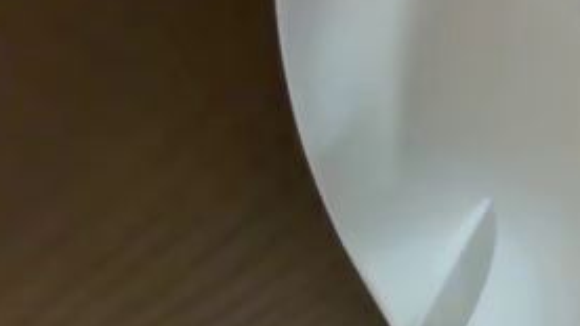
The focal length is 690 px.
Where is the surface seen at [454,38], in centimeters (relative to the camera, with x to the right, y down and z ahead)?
(1.7, -1.3, 7.0)

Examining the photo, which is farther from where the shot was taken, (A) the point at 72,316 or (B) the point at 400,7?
(A) the point at 72,316

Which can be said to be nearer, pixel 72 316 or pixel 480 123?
pixel 480 123

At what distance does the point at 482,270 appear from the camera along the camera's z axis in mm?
82

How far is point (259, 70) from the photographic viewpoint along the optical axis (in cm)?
7.8

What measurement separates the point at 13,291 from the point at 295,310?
0.038m

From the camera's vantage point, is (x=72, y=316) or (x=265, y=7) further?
(x=72, y=316)

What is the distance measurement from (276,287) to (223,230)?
0.035 feet

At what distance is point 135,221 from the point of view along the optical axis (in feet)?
0.299

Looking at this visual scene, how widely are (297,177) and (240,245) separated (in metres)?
0.013

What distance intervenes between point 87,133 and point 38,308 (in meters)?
0.029

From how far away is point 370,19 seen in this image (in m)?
0.071

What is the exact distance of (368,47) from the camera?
7.3 centimetres

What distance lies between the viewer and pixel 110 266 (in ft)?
0.313

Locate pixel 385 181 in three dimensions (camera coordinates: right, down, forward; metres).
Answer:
(0.011, 0.002, 0.079)

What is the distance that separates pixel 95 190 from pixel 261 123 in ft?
0.076

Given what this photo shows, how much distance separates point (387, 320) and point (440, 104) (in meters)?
0.034

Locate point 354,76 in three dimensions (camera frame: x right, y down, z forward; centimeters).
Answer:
(0.7, -0.9, 7.4)

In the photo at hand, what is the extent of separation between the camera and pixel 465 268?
0.272 feet

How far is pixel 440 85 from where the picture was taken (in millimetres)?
73

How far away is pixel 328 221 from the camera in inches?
3.37
